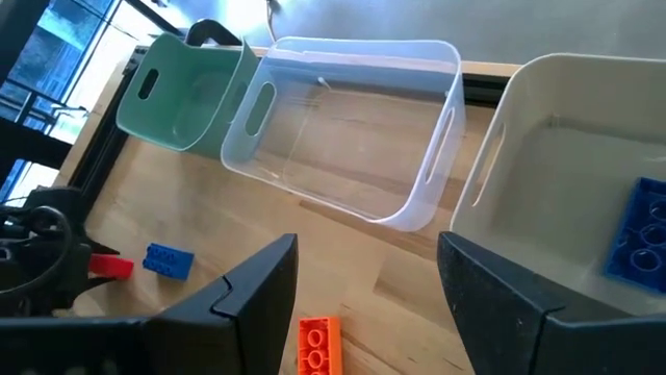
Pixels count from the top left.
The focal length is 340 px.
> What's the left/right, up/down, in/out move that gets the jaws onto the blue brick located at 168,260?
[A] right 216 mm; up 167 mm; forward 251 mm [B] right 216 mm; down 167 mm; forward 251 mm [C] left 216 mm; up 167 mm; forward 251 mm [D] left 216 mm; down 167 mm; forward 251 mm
D
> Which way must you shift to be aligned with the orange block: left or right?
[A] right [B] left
B
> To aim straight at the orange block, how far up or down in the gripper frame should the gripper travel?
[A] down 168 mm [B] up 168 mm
A
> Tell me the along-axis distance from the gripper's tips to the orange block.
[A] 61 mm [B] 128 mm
B
